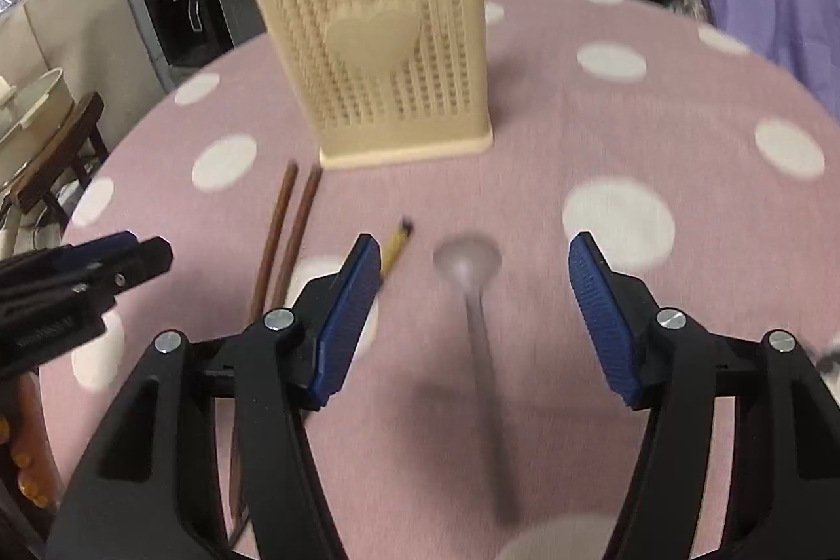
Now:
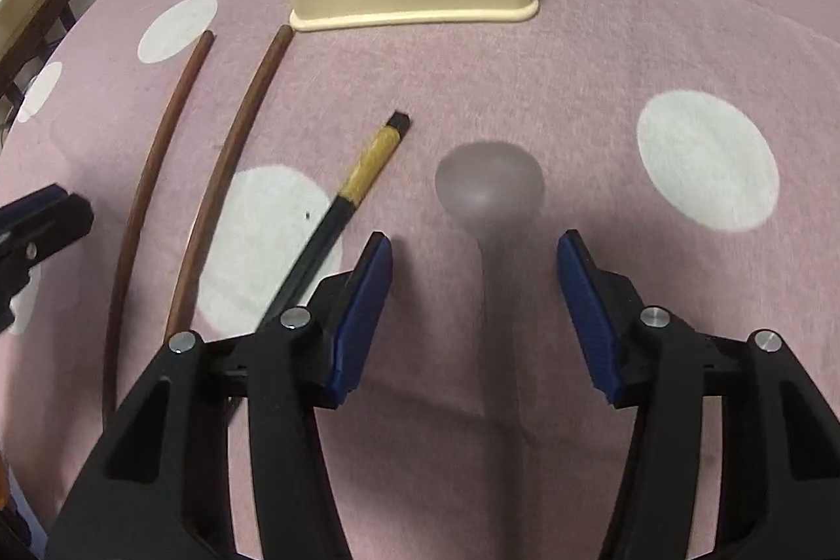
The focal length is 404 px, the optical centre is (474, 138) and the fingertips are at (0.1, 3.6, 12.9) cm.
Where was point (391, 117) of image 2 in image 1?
[399, 225]
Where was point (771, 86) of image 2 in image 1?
[674, 163]
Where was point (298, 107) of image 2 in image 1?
[334, 223]
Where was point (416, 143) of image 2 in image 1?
[417, 241]
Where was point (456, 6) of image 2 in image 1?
[436, 142]
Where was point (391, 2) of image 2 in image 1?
[392, 145]
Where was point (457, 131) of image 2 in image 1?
[443, 230]
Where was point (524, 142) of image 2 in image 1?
[487, 231]
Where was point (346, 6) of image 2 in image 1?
[361, 151]
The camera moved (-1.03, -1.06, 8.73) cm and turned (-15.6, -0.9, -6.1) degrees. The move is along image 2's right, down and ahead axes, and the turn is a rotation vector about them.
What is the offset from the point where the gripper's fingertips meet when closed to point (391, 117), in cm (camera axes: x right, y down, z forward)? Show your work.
Same point in image 1: (399, 225)
Lens distortion: too large to triangulate
Estimated depth ≈ 15.3 cm
Right of the camera = (x - centre x) × depth / focal length = (391 - 474) × 15.3 / 404 = -3.1 cm
Down from the camera = (y - centre y) × depth / focal length = (117 - 138) × 15.3 / 404 = -0.8 cm
From the fingertips = (right, down, depth) - fingertips = (-3.1, -0.8, 15.3) - (0.1, 3.6, 12.9) = (-3.2, -4.4, 2.4) cm
Between the fingers? no
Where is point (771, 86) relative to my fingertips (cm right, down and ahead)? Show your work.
Same point in image 1: (674, 163)
Lens distortion: too large to triangulate
Estimated depth ≈ 17.1 cm
Right of the camera ≈ 15.8 cm
Down from the camera ≈ -2.8 cm
From the fingertips = (right, down, depth) - fingertips = (15.8, -2.8, 17.1) - (0.1, 3.6, 12.9) = (15.7, -6.4, 4.2) cm
Between the fingers? no
